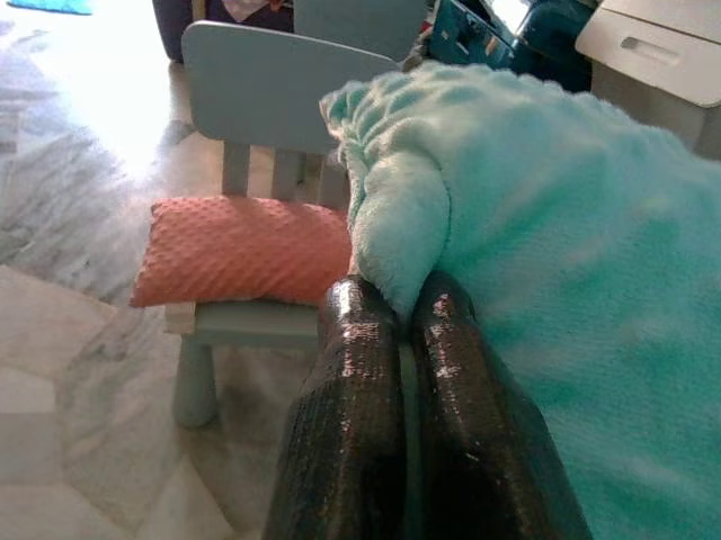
Roughly how far is pixel (358, 269) from pixel (160, 245) in the actual scene? Report lengths in cm. Number only.
75.0
How far does pixel (58, 245) lie from the point of view of this shot? Report lengths in cm. Number only.
120.0
Checking: how far is pixel (581, 154) from my camera right now? Report lengths in cm. Number only.
11.5
